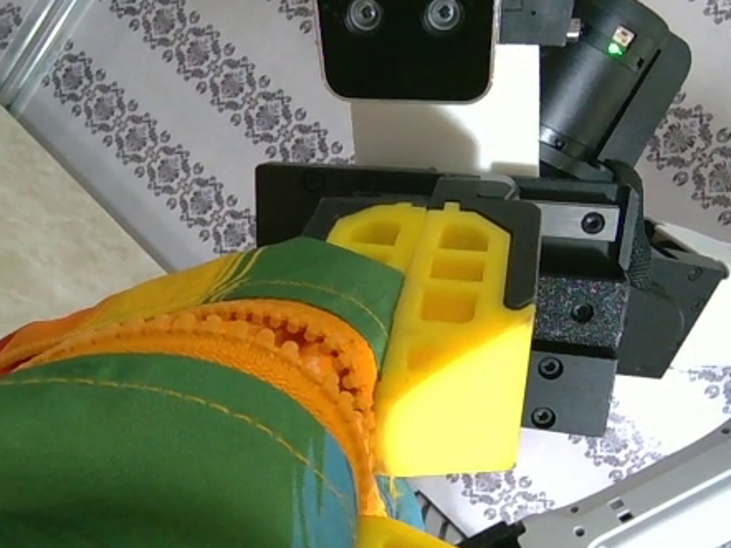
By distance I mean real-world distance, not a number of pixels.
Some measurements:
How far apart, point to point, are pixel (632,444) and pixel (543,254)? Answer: around 0.607 metres
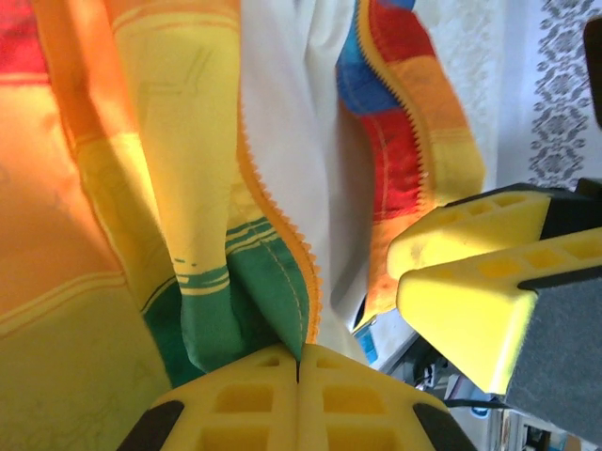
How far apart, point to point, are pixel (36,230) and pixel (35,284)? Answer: around 0.015 metres
